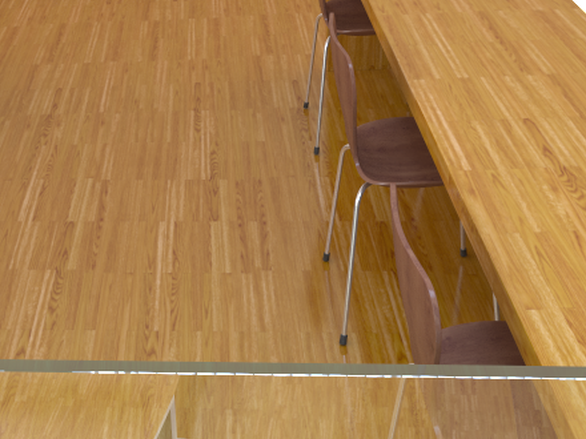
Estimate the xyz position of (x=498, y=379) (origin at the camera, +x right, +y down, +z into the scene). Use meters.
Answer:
(0.22, 0.17, 1.31)

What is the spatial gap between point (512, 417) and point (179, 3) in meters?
4.29

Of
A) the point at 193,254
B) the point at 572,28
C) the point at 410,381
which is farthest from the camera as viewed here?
the point at 193,254

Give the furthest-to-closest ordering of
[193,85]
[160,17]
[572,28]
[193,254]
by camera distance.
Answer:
[160,17], [193,85], [193,254], [572,28]

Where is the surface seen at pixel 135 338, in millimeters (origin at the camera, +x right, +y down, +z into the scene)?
(-378, 285, 2815)

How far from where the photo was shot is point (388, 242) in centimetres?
325

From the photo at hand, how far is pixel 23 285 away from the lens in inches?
120

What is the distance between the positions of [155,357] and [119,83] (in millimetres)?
1913

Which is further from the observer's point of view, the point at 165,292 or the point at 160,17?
the point at 160,17

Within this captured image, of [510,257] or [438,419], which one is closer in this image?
[438,419]

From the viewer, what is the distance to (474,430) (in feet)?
4.41

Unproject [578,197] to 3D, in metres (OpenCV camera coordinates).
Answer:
(0.49, -0.04, 2.10)

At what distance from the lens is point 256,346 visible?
110 inches

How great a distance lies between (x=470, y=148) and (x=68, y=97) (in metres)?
2.33

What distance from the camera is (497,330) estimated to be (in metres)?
2.10

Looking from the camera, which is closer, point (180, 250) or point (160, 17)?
point (180, 250)

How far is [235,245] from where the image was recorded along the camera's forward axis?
324 centimetres

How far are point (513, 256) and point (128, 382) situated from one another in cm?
80

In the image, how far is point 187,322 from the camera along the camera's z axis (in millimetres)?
2879

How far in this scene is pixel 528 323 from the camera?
1.73 meters

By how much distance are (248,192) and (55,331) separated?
0.91 m

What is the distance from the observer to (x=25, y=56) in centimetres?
473

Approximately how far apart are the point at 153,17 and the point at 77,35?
38cm
